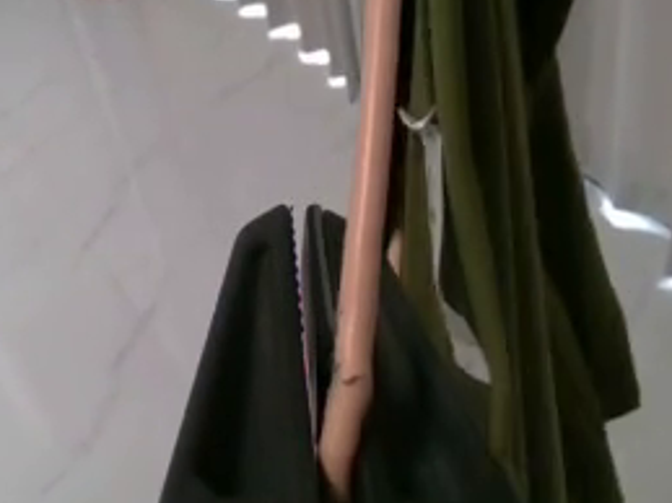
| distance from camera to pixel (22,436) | 1.4 m |
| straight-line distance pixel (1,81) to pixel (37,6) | 0.6 m |
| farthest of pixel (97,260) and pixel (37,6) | pixel (37,6) |
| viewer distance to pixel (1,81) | 2.6 m |
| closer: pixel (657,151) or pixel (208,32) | pixel (657,151) |
